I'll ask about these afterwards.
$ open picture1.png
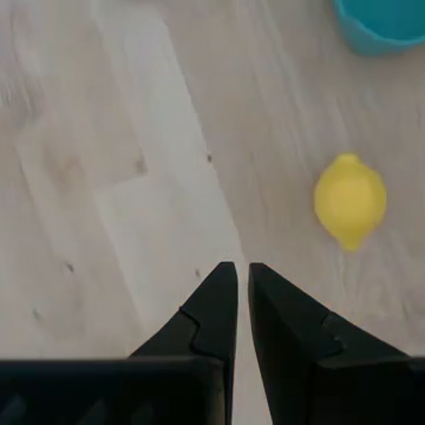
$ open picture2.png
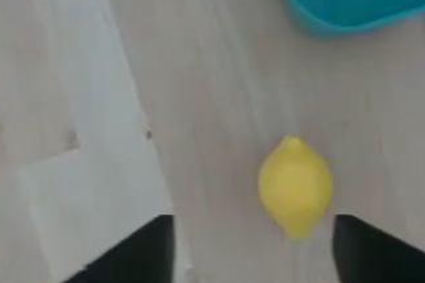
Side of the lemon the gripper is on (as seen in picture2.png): left
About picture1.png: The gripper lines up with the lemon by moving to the right.
